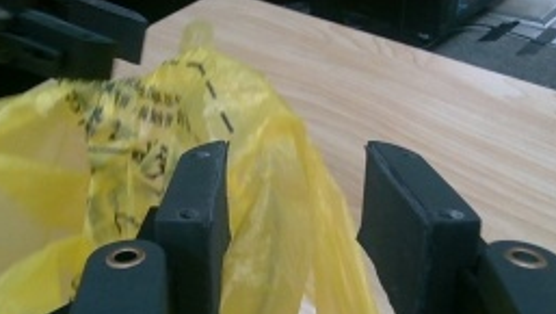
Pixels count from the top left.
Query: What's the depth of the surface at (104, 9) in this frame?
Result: 8.6 inches.
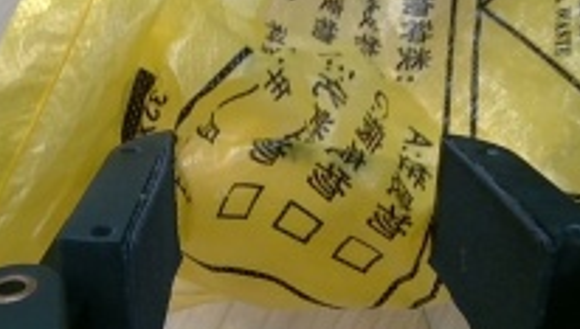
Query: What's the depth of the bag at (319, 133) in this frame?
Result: 5.1 inches.
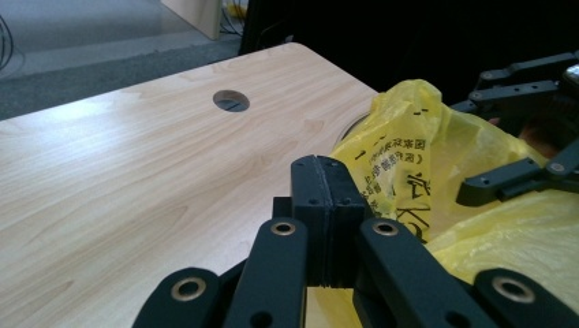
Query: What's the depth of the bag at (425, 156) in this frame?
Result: 6.0 inches.
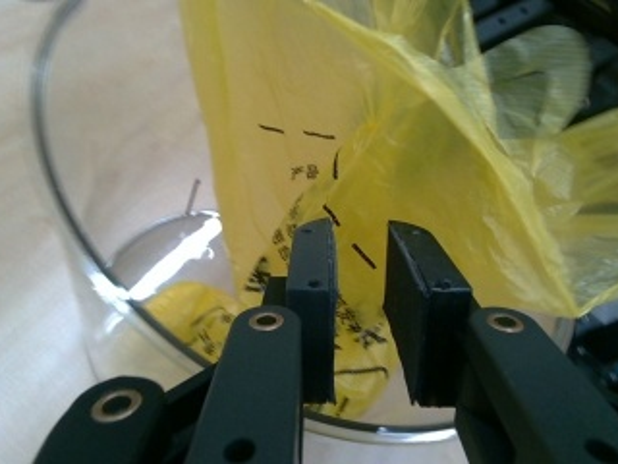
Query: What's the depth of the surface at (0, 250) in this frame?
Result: 8.4 inches.
